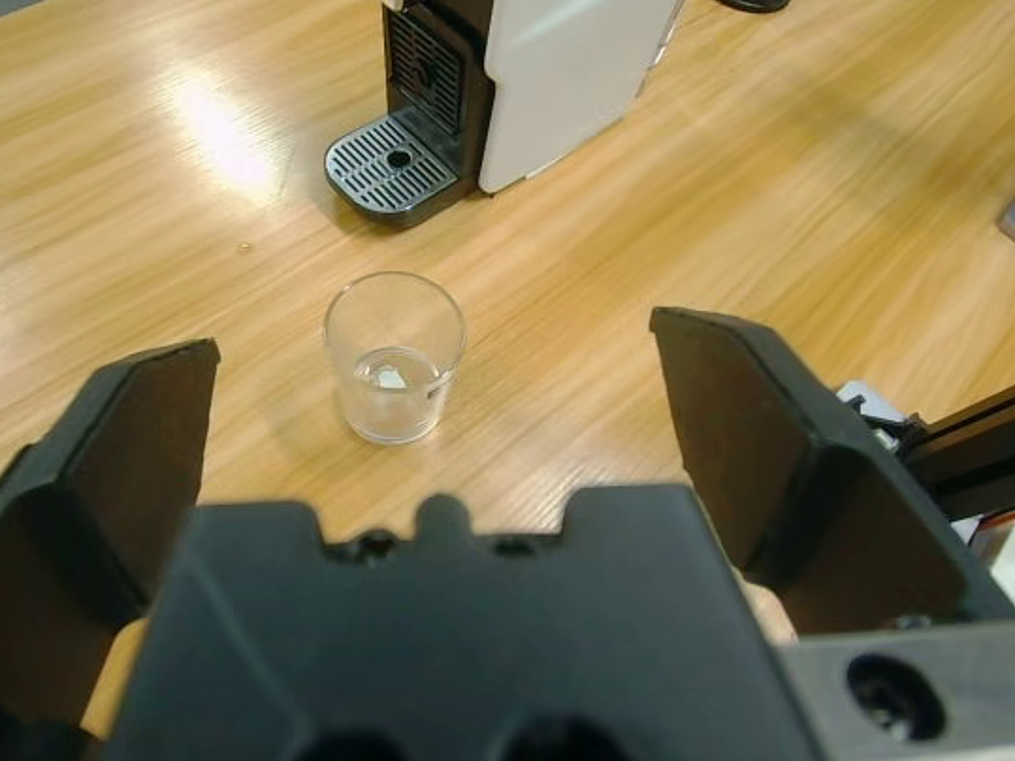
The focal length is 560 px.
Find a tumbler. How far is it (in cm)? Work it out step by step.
Pixel: (394, 358)
Endpoints: (395, 272), (395, 443)
Apparent size = 443 - 272 = 171 px
Real size ≈ 10.0 cm
Depth = focal length × real size / apparent size = 560 × 10.0 / 171 = 32.7 cm
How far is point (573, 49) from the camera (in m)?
0.361
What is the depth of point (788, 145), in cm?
49.2
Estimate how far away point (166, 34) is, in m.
0.487
